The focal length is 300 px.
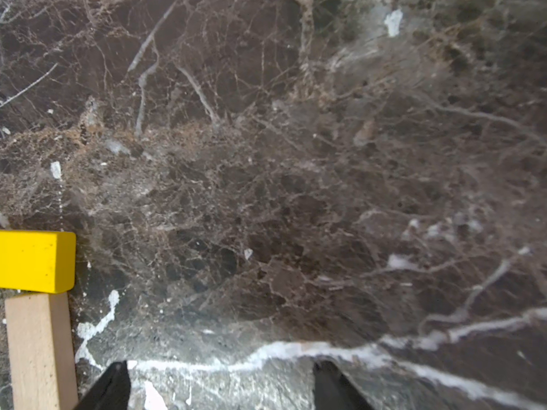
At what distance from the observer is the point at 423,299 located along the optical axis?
144mm

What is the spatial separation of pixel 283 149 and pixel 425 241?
0.072 meters

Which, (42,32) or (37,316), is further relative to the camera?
(42,32)

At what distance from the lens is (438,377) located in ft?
0.467

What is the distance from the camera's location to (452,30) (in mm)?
148

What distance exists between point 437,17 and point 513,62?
0.035 m

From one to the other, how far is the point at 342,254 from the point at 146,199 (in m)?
0.102

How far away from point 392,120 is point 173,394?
0.163 metres

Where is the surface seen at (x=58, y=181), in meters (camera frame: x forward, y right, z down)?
(0.158, -0.126, -0.013)

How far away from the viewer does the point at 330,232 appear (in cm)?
14.8

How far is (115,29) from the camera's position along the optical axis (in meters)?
0.159

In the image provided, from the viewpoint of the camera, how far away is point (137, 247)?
153 mm

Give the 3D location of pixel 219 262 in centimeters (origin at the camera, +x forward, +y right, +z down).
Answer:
(15.0, -2.8, 2.7)

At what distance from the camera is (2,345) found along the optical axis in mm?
156

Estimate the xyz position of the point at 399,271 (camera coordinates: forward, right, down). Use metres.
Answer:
(0.145, 0.053, 0.027)

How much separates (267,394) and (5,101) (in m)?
0.220

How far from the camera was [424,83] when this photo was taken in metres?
0.148

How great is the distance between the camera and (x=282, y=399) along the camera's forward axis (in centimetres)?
14.6

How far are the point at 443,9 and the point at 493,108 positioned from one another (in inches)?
1.80

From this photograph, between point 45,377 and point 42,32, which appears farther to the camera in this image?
point 42,32
